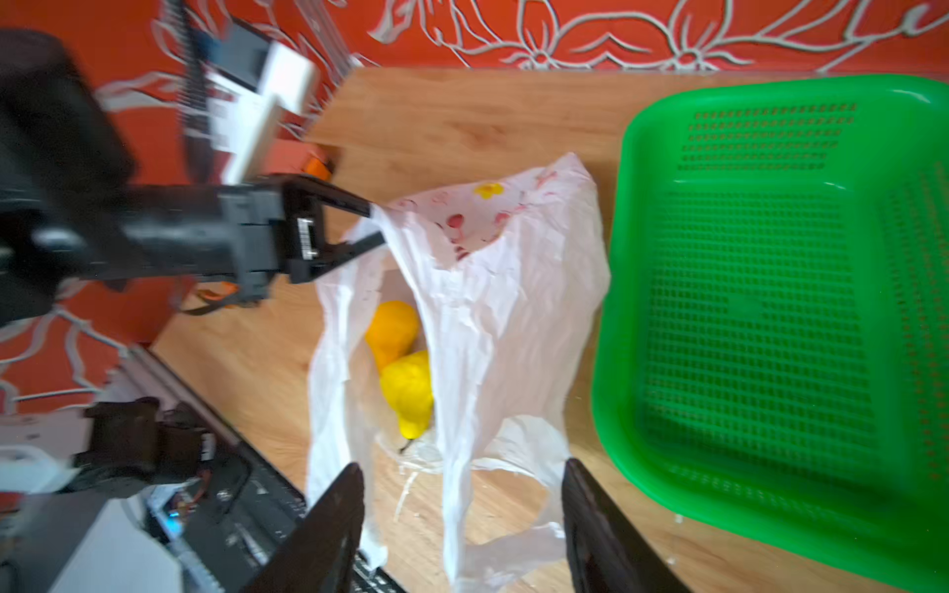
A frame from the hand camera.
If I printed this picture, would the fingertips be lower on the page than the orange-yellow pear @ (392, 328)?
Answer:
yes
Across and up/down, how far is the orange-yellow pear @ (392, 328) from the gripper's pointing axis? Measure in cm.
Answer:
9.0 to the left / 12.9 down
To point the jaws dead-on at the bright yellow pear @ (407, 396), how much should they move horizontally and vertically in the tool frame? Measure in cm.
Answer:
6.1 to the left / 15.9 down
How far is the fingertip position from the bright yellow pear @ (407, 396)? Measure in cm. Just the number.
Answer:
26.2
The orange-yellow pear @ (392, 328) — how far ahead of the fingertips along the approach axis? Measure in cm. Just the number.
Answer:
27.4
